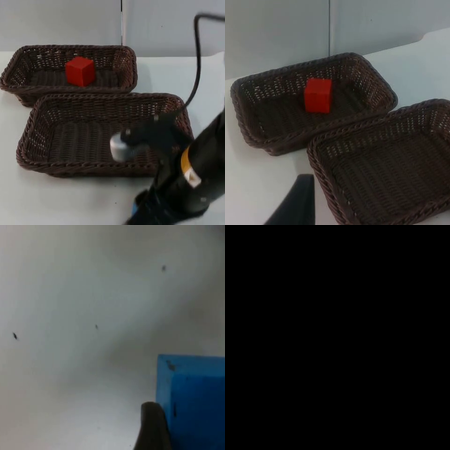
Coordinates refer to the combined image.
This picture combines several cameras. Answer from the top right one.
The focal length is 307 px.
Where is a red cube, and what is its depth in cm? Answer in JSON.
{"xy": [317, 96], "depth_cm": 57.9}
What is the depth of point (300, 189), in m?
0.13
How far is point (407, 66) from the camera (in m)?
0.75
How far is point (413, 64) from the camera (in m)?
0.76
